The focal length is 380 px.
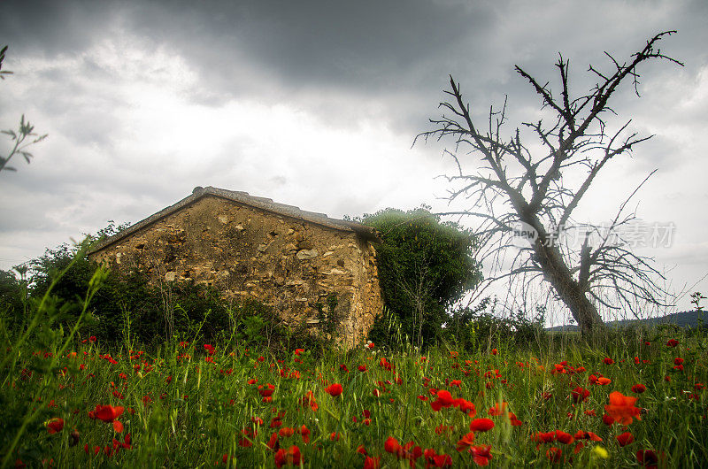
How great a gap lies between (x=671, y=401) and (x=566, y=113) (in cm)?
713

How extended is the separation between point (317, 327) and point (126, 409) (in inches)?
213

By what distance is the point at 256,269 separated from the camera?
8656 millimetres

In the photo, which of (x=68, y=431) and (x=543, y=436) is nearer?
(x=543, y=436)

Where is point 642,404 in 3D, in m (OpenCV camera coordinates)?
(2.09, 1.24, 2.74)

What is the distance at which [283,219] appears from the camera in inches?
346

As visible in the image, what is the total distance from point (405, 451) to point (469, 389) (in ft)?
6.73

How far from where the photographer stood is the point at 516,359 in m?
4.20

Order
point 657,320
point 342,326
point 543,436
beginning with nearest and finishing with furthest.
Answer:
1. point 543,436
2. point 657,320
3. point 342,326

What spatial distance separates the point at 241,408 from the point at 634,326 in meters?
6.76

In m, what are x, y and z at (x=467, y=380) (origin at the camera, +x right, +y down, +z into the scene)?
(1.02, 1.31, 3.40)

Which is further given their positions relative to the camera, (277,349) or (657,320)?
(277,349)

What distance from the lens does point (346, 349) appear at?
7254 mm

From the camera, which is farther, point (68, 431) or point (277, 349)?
point (277, 349)

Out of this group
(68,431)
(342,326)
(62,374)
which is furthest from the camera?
(342,326)

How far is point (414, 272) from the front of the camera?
10.5 meters

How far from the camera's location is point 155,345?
7.82m

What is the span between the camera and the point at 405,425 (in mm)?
1830

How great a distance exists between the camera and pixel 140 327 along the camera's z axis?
8336 mm

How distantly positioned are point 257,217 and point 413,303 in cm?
429

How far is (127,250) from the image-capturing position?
9.46 m

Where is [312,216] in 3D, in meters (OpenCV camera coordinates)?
(-0.93, -0.41, 8.52)

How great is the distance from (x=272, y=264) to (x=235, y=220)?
4.92 feet
